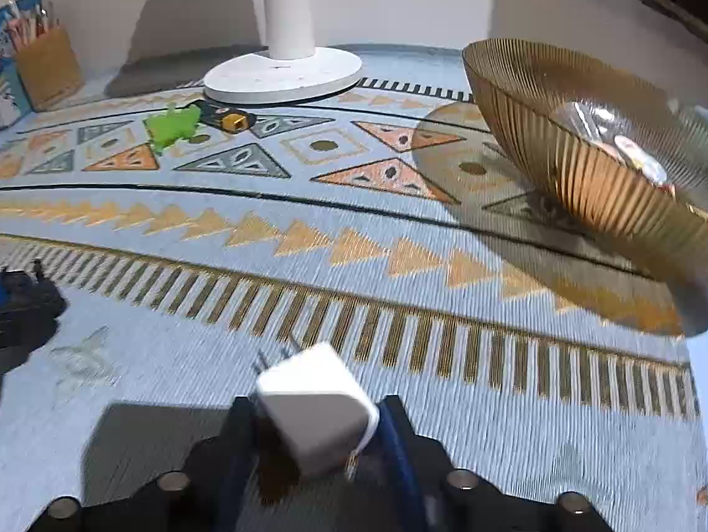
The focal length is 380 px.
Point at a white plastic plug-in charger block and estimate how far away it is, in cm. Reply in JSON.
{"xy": [324, 417], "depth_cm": 10.3}
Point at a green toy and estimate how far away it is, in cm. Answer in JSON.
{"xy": [179, 123], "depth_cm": 25.7}
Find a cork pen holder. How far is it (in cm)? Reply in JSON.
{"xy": [48, 67], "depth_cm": 38.2}
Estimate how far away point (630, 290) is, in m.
0.15
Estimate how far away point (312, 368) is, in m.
0.11
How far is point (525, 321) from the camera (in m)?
0.14
